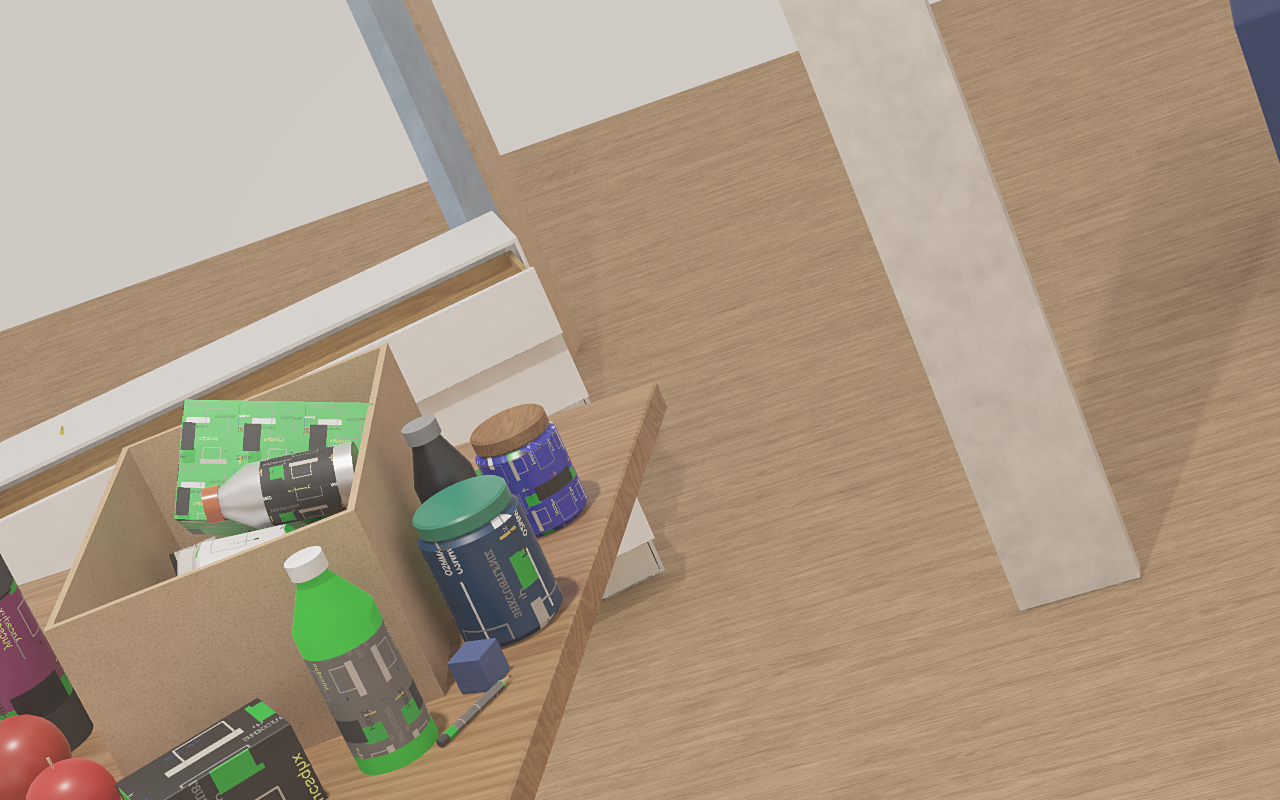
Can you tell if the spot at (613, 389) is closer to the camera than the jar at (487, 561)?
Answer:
no
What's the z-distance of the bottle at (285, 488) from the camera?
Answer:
2.13 metres
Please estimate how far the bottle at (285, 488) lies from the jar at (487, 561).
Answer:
0.19 metres
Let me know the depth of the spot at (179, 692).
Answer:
2.04 metres
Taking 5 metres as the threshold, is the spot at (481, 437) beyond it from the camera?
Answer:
no
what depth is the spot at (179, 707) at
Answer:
2.05 metres
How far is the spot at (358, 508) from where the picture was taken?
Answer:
2.01 metres
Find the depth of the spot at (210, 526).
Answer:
2.22 metres
